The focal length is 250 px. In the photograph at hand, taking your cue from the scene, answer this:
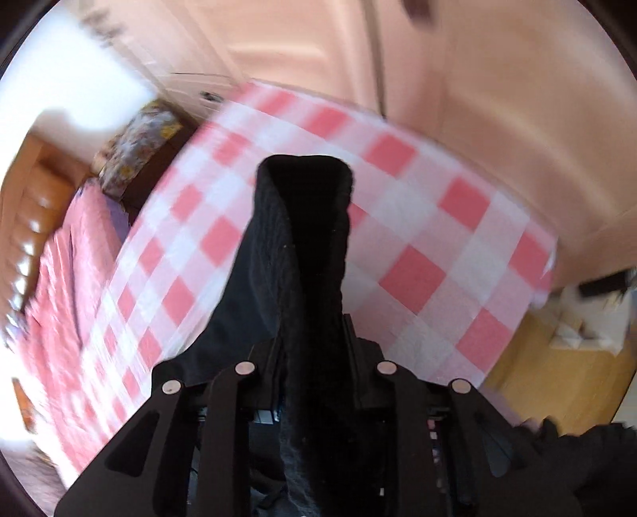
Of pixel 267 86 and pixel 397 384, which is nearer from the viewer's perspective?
pixel 397 384

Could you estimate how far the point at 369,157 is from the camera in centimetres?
29.5

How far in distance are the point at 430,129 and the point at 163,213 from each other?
1.458 feet

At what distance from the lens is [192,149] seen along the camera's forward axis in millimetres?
393

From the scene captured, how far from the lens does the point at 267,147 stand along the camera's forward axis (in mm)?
342

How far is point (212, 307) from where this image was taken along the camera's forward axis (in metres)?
0.302

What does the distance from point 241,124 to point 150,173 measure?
1.082 meters

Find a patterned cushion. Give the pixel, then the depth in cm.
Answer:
[135, 139], 93.2 cm

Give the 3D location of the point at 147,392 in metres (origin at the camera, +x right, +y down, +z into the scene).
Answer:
(-0.291, 0.224, 0.301)

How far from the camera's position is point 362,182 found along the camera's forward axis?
0.289 m

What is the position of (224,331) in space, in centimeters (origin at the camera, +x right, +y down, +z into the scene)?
(-11.0, 8.3, 26.8)

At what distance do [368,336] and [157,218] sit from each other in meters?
0.400

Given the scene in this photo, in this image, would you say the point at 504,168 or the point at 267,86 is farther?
the point at 267,86

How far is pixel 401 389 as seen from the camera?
0.066 metres

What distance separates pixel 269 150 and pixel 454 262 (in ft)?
0.972

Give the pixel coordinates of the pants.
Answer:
(307, 223)

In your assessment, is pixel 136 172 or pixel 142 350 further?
pixel 136 172

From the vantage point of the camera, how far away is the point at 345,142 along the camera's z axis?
0.310 metres

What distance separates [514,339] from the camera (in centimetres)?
20.7
